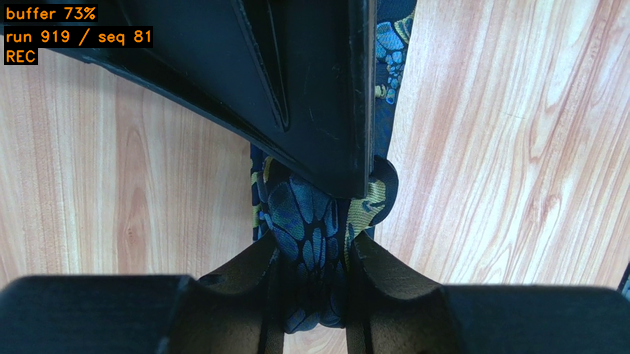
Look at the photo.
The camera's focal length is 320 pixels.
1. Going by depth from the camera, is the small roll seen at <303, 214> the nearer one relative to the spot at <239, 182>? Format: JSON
{"result": true}
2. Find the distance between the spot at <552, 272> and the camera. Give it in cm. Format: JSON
{"result_cm": 17.6}
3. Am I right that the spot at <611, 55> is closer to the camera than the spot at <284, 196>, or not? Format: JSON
{"result": false}
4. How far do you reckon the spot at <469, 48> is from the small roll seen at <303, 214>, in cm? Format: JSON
{"result_cm": 10.9}
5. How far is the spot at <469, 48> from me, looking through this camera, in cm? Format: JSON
{"result_cm": 14.3}
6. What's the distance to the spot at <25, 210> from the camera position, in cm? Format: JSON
{"result_cm": 15.2}
